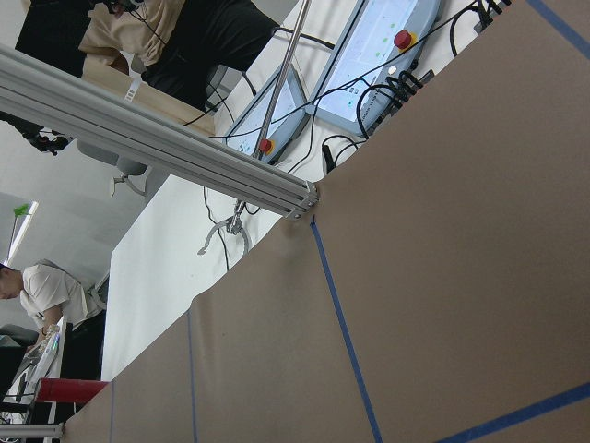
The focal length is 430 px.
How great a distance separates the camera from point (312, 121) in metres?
0.887

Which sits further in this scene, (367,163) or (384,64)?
(384,64)

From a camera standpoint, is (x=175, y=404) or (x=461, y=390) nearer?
(x=461, y=390)

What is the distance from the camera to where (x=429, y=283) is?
0.488 metres

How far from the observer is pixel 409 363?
47.8 cm

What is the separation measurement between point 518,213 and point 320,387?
330 millimetres

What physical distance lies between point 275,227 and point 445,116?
0.339 meters

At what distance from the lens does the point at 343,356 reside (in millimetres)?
554

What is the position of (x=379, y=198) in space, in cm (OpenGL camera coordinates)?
(11.4, 2.9, -58.2)

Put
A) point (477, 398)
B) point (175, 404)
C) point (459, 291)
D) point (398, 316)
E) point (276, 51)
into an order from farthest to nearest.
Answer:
point (276, 51), point (175, 404), point (398, 316), point (459, 291), point (477, 398)

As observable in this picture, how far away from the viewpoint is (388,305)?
522 millimetres

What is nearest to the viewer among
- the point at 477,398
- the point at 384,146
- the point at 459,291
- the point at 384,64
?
the point at 477,398

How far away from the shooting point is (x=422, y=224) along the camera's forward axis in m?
0.516

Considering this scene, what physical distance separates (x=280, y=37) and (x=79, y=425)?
4.065 feet

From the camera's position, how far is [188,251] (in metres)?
1.239

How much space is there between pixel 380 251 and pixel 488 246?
0.143m

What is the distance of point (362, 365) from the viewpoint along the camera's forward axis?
0.527 meters

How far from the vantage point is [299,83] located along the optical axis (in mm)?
982

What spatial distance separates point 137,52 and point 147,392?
1214 millimetres

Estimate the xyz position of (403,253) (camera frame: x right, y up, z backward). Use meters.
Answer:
(0.132, -0.041, -0.526)

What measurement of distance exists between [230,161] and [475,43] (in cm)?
34.5

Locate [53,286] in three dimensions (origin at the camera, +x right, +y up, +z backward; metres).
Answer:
(-1.400, -0.383, -2.451)

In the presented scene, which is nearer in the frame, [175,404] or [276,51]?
[175,404]
